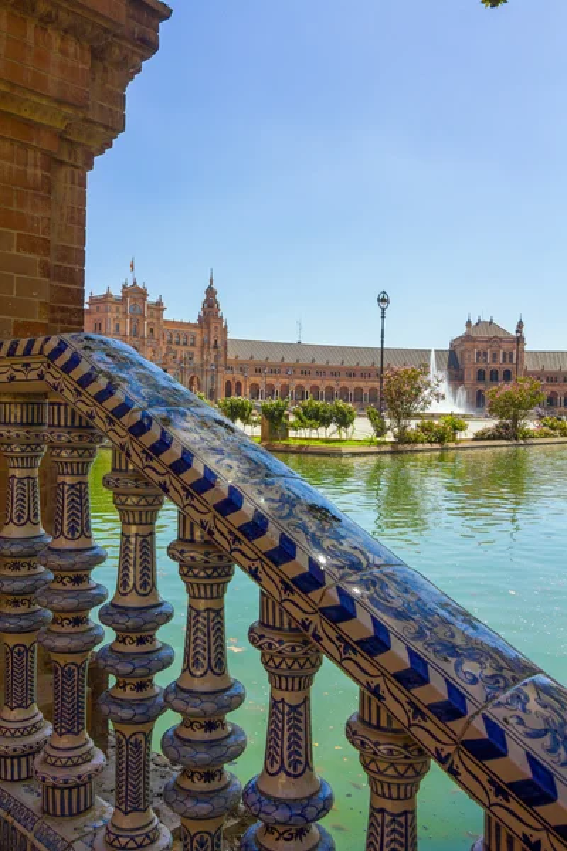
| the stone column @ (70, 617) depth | 1.91 m |
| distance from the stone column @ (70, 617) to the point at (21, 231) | 0.74 m |
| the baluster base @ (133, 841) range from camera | 1.89 m |
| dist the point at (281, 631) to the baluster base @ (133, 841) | 0.46 m |
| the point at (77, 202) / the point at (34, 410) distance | 0.44 m |
